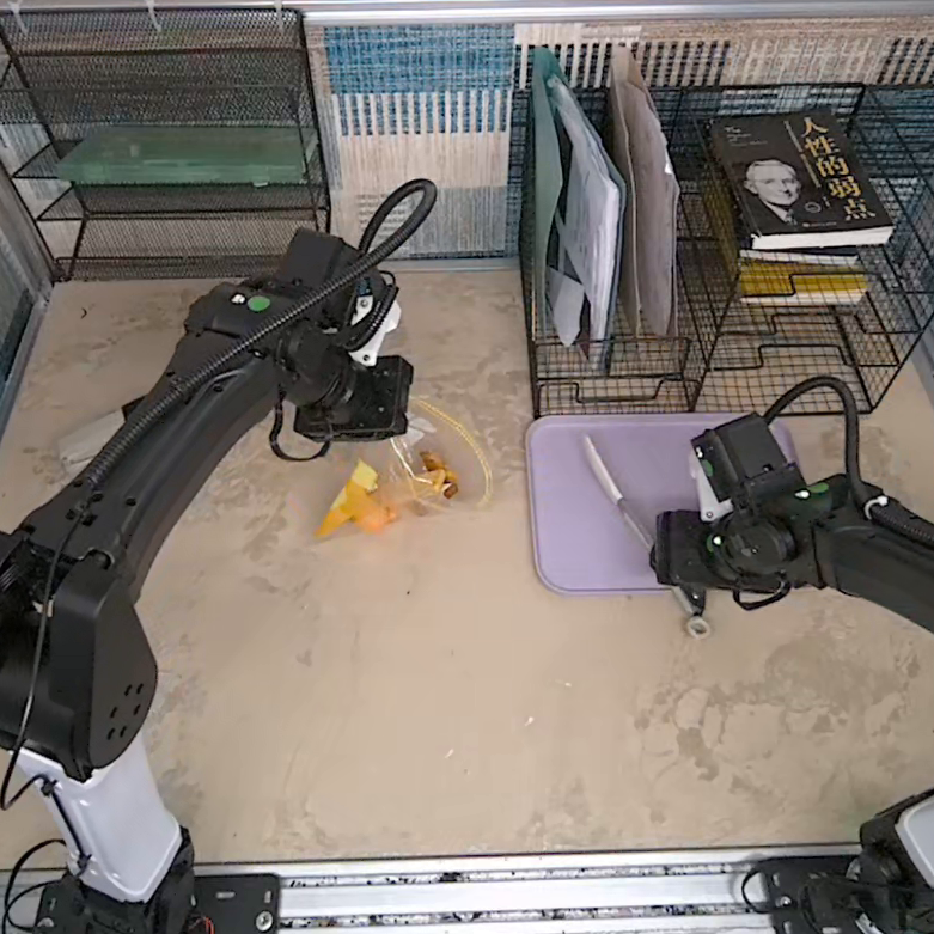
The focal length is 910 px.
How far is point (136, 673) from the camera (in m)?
0.494
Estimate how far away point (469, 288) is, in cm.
122.0
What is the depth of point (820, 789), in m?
0.817
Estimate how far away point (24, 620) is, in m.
0.511
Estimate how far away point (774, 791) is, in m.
0.818
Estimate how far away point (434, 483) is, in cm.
91.8
